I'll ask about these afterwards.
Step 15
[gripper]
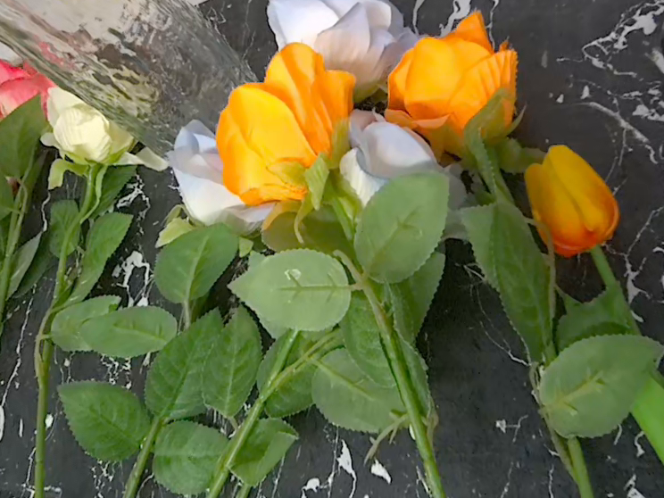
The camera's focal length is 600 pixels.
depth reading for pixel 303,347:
0.300 metres.
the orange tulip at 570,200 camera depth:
0.248 metres.
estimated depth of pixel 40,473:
0.362 metres.
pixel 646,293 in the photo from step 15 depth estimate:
0.256 metres.
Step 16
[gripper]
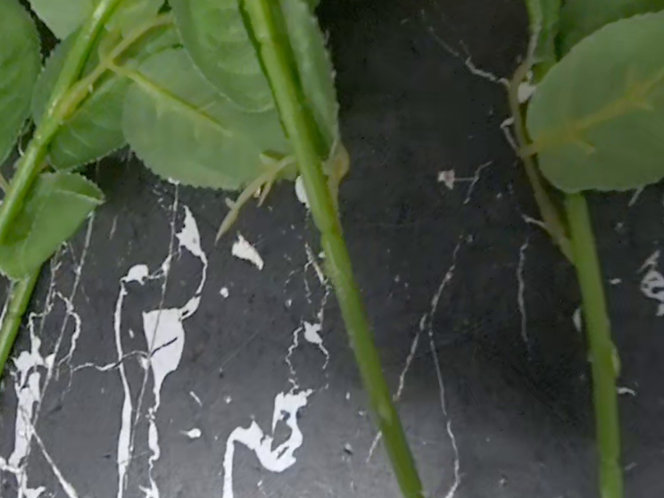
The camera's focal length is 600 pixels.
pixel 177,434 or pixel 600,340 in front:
Pixel 600,340.
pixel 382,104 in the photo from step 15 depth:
0.320 metres.
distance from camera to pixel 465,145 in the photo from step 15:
0.263 metres.
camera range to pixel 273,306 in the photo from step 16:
0.172 metres.
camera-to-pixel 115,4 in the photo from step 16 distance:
0.160 metres.
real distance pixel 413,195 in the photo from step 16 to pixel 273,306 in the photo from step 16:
0.049 metres.
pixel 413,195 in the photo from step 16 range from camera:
0.161 metres.
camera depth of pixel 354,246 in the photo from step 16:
0.166 metres.
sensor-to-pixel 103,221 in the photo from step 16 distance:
0.187 metres.
